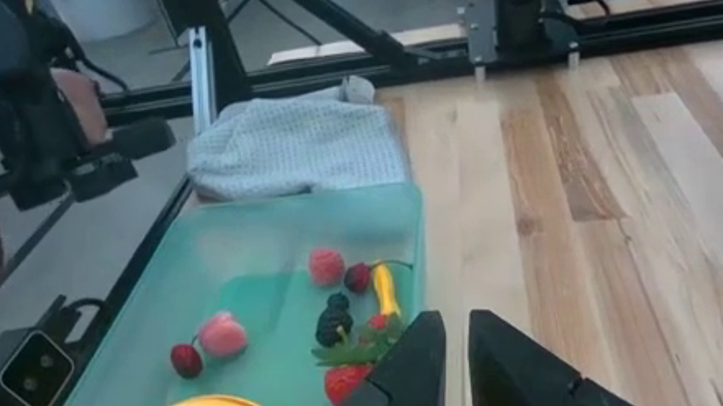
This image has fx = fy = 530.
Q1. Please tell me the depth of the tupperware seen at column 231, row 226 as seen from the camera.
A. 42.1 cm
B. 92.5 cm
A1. A

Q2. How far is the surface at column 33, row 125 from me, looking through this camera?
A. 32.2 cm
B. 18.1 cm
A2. A

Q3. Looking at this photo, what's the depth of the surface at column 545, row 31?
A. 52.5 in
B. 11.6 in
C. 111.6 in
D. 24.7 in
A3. D

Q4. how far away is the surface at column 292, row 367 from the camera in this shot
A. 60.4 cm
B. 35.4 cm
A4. B

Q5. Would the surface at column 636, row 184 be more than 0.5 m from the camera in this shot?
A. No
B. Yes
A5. A

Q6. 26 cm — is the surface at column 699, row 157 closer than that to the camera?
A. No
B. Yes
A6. A

